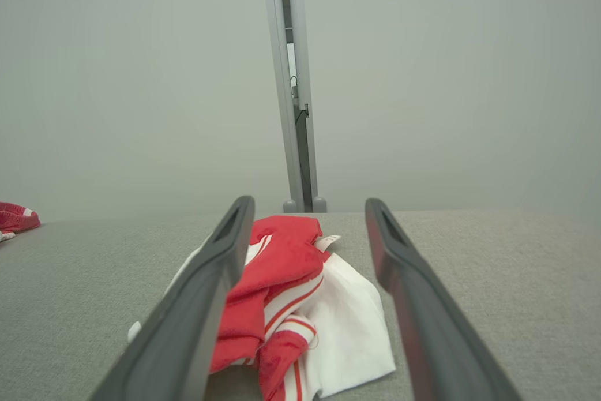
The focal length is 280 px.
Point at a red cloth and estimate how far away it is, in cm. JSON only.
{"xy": [282, 274], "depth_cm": 21.0}
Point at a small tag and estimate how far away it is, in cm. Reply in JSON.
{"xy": [326, 240], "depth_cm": 34.4}
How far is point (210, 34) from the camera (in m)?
0.651
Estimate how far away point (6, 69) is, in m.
0.710
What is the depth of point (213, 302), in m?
0.072
